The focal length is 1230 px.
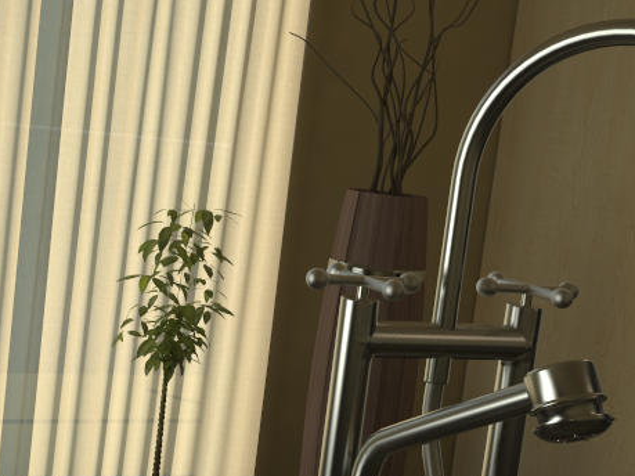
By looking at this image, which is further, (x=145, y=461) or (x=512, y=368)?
(x=145, y=461)

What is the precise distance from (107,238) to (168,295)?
0.56 m

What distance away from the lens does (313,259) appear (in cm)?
349

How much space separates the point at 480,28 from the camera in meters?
3.65

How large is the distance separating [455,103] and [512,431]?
2656 mm

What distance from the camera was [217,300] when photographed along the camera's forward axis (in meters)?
3.31

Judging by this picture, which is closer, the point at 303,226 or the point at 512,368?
the point at 512,368

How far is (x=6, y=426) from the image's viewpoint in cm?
307

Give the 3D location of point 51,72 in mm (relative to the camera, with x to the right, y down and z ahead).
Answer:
(-658, -412, 3008)

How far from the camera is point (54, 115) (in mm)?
3007

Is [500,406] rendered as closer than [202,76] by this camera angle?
Yes

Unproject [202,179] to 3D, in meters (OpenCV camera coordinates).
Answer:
(-0.30, -0.16, 3.25)

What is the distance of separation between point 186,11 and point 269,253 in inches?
27.4

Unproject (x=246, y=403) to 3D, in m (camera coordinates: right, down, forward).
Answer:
(-0.20, 0.46, 3.40)

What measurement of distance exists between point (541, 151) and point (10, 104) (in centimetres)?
151

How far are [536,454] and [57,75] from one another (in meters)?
1.68

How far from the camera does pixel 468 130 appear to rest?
3.29ft

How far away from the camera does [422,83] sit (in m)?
3.58

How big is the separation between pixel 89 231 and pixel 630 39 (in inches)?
92.0

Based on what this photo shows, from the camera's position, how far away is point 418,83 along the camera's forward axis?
2.81m

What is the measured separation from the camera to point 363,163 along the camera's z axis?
3.52 m

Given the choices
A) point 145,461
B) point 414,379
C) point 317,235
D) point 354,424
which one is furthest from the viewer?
point 317,235

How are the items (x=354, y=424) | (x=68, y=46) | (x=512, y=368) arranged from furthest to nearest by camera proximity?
(x=68, y=46) > (x=512, y=368) > (x=354, y=424)
